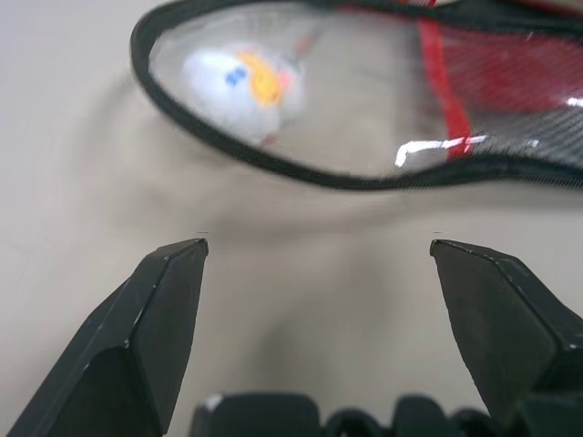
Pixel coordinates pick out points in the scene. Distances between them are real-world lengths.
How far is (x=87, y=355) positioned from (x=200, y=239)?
48mm

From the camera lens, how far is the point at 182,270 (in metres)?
0.081

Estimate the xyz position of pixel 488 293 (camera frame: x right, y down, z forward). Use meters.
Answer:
(0.041, 0.015, 0.075)

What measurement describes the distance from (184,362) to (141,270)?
0.078 ft

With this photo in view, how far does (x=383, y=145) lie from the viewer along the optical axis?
7.36 inches

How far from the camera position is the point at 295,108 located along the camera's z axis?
0.635 feet

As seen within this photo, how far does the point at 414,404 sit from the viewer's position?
5.7cm

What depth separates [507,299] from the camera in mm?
69

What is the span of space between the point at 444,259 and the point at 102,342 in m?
0.084

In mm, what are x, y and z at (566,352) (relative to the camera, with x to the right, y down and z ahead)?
(45, 21, 58)

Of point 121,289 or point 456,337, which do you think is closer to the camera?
point 121,289

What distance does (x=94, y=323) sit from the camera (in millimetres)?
62

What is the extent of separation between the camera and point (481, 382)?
0.076 m

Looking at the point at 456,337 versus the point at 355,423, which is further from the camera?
the point at 456,337

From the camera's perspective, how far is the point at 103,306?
6.4cm
